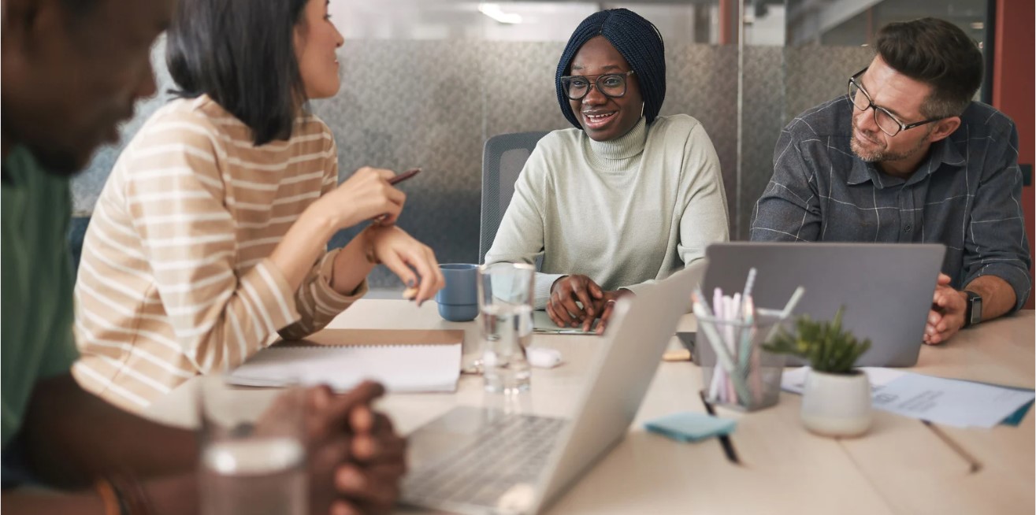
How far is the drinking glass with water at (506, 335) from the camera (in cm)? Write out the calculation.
Edges: (506, 262), (506, 393)
Real size ≈ 17.4 cm
Size in the image = 393 − 262 = 131 px
Focal length ≈ 870 px
Depth = focal length × real size ÷ size in the image = 870 × 17.4 ÷ 131 = 115.6 cm
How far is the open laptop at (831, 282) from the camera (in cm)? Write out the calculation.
Edges: (700, 287), (935, 290)
Real size ≈ 31.8 cm
Size in the image = √((935 − 700)² + (290 − 287)²) = 235 px
Depth = focal length × real size ÷ size in the image = 870 × 31.8 ÷ 235 = 117.7 cm
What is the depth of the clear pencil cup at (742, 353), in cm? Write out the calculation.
Edges: (755, 309), (755, 411)
Real size ≈ 12.1 cm
Size in the image = 411 − 309 = 102 px
Depth = focal length × real size ÷ size in the image = 870 × 12.1 ÷ 102 = 103.2 cm
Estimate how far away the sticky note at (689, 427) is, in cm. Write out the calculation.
Edges: (643, 427), (735, 427)
Real size ≈ 10.0 cm
Size in the image = 735 − 643 = 92 px
Depth = focal length × real size ÷ size in the image = 870 × 10.0 ÷ 92 = 94.6 cm
